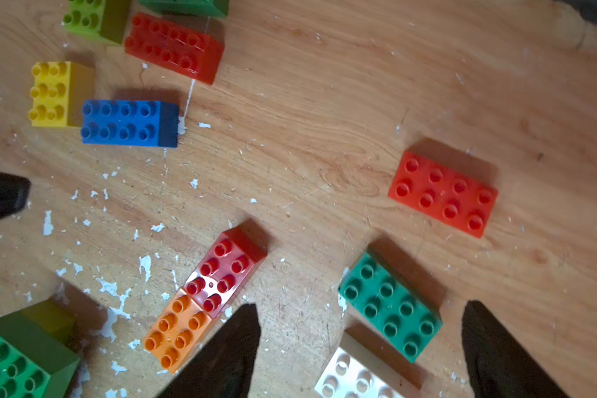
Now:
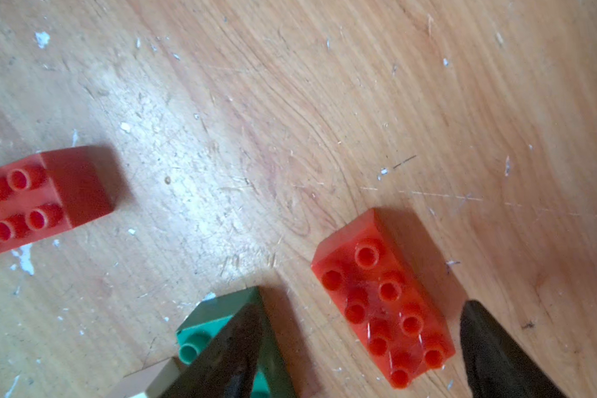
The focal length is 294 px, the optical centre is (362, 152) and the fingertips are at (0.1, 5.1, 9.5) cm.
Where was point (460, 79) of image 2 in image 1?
[405, 55]
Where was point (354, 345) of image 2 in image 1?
[447, 243]
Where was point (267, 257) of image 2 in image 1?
[364, 222]
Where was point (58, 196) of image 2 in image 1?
[241, 250]
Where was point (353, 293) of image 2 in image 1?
[418, 194]
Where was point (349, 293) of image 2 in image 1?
[416, 195]
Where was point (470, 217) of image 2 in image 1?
[460, 118]
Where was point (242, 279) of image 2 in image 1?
[358, 246]
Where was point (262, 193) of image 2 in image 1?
[341, 185]
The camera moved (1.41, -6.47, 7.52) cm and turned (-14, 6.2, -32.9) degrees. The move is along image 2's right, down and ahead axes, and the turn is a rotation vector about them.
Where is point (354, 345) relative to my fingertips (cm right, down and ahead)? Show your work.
In image 1: (447, 243)
Lens distortion: small
With the camera's turn undone = (447, 243) rotated by (14, -6.2, 32.9) degrees = (372, 191)
Shift in y = 191 − 345 = -154 px
Pixels from centre = 191 − 152 = 39 px
Depth = (focal length × move down − pixels from centre × move ahead) ÷ shift = (294 × (-6.47) − 39 × 7.52) ÷ (-154) = (-1902.18 − 293.28) ÷ (-154) = -2195.46 ÷ (-154) = 14.3 cm
Right of the camera ≈ -0.4 cm
Down from the camera ≈ 8.8 cm
Offset = (right, down, depth) − fingertips = (-0.4, 8.8, 14.3) − (0.1, 5.1, 9.5) = (-0.5, 3.7, 4.8) cm
If I closed now, would that point be between the fingertips? no
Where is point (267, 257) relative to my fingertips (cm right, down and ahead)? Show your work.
In image 1: (364, 222)
Lens distortion: small
With the camera's turn undone = (364, 222) rotated by (14, -6.2, 32.9) degrees = (316, 134)
Shift in y = 134 − 257 = -123 px
Pixels from centre = 134 − 152 = -18 px
Depth = (focal length × move down − pixels from centre × move ahead) ÷ shift = (294 × (-6.47) − (-18) × 7.52) ÷ (-123) = (-1902.18 − (-135.36)) ÷ (-123) = -1766.82 ÷ (-123) = 14.4 cm
Right of the camera ≈ -4.6 cm
Down from the camera ≈ 4.7 cm
Offset = (right, down, depth) − fingertips = (-4.6, 4.7, 14.4) − (0.1, 5.1, 9.5) = (-4.7, -0.4, 4.9) cm
If I closed now, would that point be between the fingertips? no
